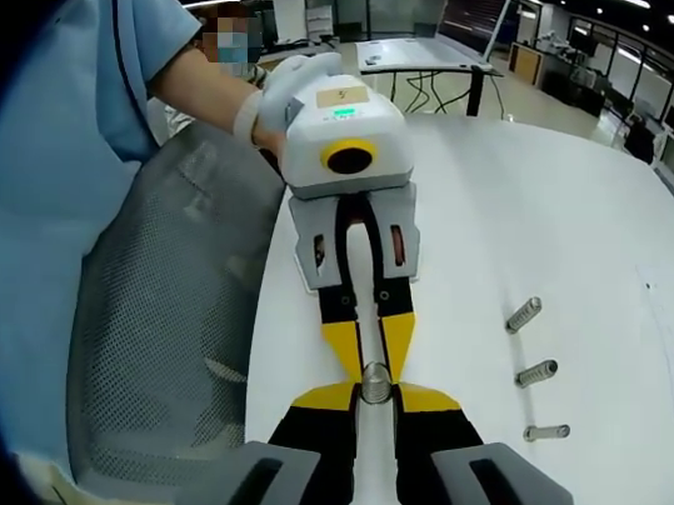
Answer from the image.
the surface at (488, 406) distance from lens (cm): 18
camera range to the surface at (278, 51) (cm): 166
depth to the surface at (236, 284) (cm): 31
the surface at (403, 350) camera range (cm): 15
